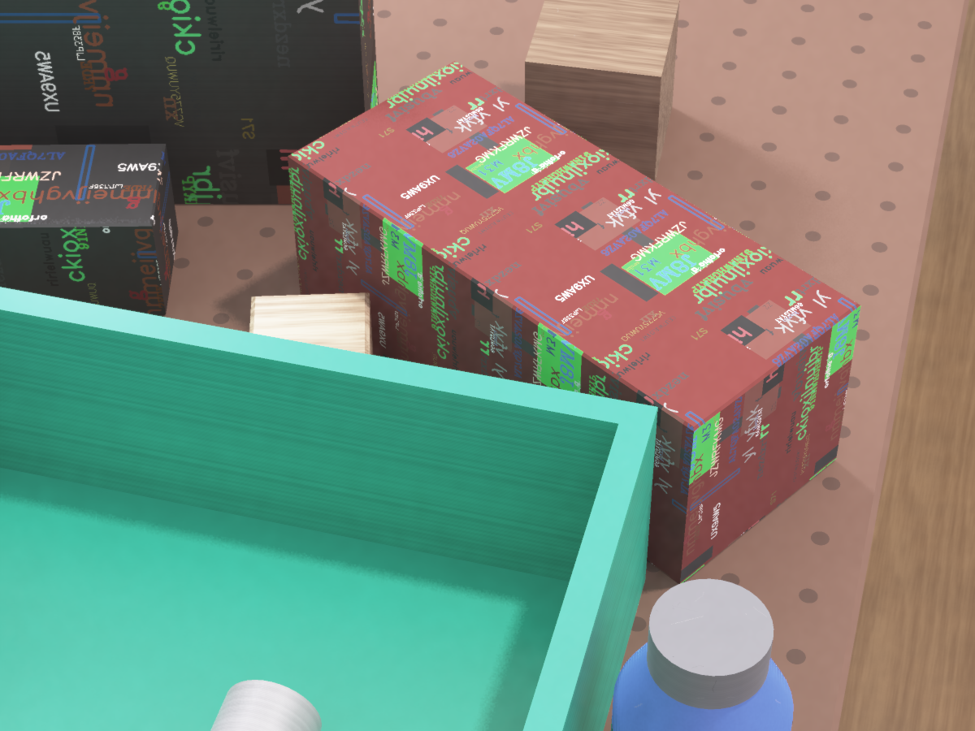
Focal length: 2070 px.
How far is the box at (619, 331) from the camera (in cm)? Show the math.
True span ≈ 19.3 cm
Endpoints: (344, 124), (812, 477)
Span in pixels = √((812 − 344)² + (477 − 124)²) = 586 px
Distance = focal length × true span ÷ span in pixels = 2070 × 19.3 ÷ 586 = 68.2 cm
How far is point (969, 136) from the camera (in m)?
1.783
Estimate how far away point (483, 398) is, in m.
0.588
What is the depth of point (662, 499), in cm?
61.7
